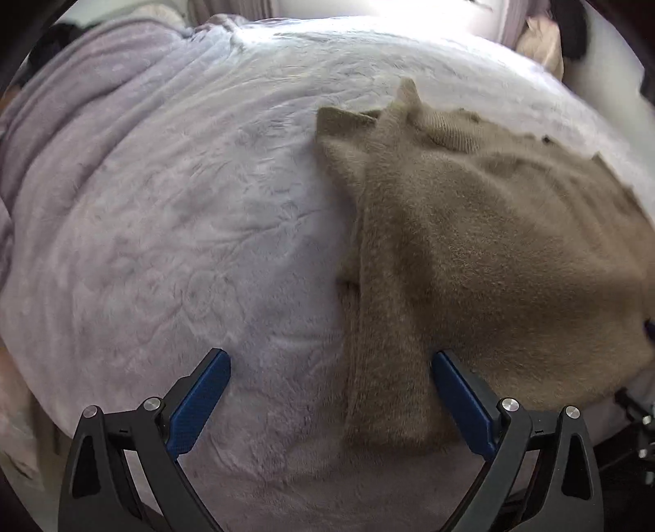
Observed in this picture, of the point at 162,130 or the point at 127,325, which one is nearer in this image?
the point at 127,325

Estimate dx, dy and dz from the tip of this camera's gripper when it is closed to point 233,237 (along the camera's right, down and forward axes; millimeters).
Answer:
(-58, -61, 17)

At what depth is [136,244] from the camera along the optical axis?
0.154m

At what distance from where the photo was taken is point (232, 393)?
112 millimetres

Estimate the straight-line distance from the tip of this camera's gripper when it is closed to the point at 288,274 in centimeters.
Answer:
4.3

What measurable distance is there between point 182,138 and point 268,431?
0.298 metres

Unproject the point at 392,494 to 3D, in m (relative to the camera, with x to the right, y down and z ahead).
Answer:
(0.032, 0.105, 0.088)

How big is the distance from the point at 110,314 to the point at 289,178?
0.548 feet

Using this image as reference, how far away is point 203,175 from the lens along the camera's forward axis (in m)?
0.182

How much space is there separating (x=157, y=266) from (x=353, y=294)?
0.424 feet

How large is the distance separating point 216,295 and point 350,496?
0.128m

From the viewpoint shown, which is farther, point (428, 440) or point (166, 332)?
point (166, 332)

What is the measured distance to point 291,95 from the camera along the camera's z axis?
0.836ft

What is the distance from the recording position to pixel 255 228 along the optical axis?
0.490 feet

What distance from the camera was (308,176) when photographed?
16.9 cm

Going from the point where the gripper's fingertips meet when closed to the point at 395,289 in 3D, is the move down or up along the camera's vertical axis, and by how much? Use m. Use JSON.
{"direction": "up", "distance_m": 0.031}

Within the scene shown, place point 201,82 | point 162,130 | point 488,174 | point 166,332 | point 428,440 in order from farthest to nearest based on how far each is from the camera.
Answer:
point 201,82
point 162,130
point 488,174
point 166,332
point 428,440

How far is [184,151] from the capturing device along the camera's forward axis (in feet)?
0.683

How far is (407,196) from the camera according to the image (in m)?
0.121

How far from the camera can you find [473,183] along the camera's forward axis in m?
0.135

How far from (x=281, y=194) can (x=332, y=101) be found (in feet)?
0.562

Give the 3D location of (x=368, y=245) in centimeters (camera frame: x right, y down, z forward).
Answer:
(1.8, -1.6, 11.5)

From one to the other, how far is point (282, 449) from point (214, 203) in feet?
0.533

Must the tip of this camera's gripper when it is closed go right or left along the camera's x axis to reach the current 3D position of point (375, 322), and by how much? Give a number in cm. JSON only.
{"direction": "right", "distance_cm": 2.0}

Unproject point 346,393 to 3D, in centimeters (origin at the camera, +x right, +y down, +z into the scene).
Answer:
(0.9, 5.3, 10.9)

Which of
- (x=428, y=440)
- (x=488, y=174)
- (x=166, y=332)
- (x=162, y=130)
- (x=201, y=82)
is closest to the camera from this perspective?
(x=428, y=440)

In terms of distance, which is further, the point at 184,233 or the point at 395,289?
the point at 184,233
